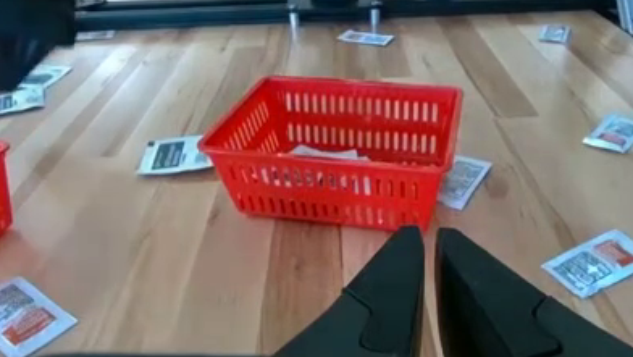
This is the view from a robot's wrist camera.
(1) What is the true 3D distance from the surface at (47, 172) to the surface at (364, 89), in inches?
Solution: 10.1 in.
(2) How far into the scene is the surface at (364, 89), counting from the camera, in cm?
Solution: 37.5 cm.
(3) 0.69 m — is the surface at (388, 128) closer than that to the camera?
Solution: Yep.
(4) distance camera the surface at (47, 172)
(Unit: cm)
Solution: 43.7 cm.
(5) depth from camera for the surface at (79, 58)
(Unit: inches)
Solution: 26.0 in.
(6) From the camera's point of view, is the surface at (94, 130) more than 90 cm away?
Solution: Nope.
